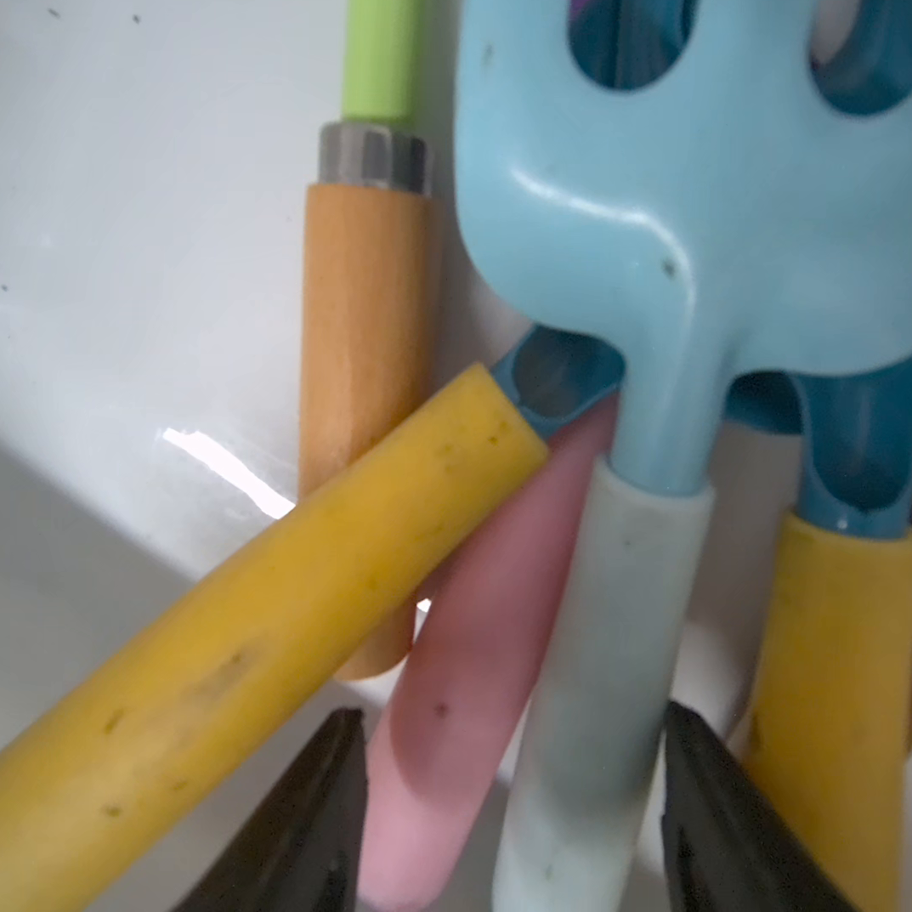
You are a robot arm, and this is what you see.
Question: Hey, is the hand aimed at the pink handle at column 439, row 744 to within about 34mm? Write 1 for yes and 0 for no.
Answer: 1

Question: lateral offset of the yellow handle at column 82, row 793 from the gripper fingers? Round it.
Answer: Left 6cm.

